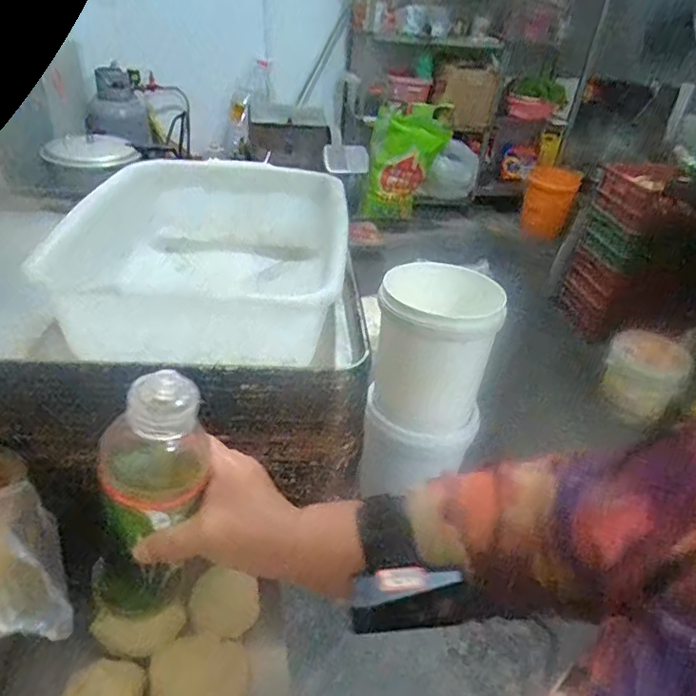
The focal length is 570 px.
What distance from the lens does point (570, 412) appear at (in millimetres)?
1466

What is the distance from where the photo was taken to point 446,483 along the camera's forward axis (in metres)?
0.402

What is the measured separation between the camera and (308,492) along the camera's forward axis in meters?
0.604

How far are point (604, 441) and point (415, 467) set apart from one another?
50.1 centimetres

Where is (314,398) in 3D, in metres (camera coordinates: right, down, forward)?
(-0.031, 0.047, 0.536)

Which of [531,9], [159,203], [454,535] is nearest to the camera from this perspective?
[454,535]

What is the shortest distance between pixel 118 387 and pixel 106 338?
48mm

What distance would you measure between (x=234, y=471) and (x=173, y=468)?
55mm

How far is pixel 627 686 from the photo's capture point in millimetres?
195

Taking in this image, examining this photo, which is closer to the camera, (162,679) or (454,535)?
(454,535)

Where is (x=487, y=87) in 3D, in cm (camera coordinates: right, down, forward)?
(60.9, -113.6, 251.0)

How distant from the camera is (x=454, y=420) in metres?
1.501

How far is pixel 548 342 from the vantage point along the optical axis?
135.3 centimetres

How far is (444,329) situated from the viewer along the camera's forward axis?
4.283 feet

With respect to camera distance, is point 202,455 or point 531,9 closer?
point 202,455

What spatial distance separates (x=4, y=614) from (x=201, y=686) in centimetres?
18.1

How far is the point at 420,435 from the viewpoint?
150.5cm

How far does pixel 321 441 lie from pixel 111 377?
0.670 feet

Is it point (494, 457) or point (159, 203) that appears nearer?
point (159, 203)

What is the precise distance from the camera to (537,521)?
1.181 ft

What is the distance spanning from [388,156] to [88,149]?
1.384 m

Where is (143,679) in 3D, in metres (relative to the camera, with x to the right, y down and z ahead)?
(-0.172, 0.278, 0.482)

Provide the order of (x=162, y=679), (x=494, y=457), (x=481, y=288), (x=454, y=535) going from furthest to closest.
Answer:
1. (x=494, y=457)
2. (x=481, y=288)
3. (x=162, y=679)
4. (x=454, y=535)
